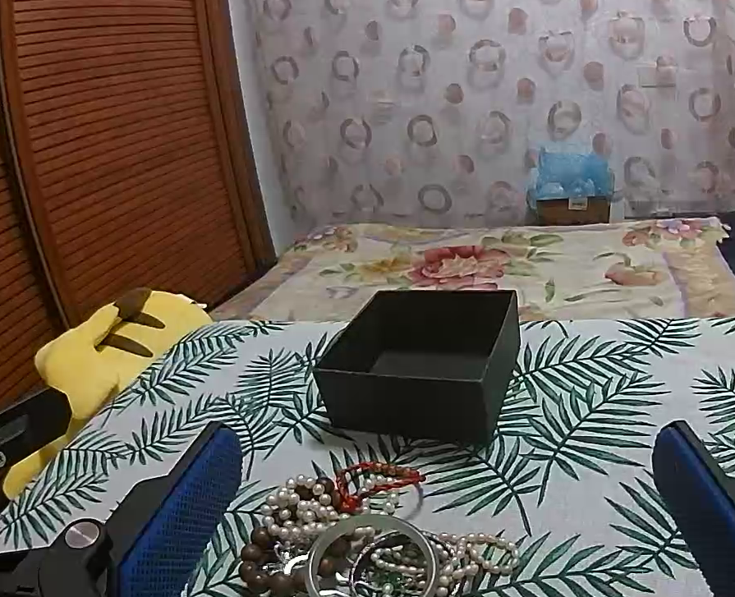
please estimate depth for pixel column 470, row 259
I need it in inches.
54.0

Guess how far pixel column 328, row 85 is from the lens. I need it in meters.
2.217

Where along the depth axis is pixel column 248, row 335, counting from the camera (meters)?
0.566

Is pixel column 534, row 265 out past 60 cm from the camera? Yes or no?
yes

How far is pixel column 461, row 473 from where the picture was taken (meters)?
0.316

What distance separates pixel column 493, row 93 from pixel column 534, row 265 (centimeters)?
109.6

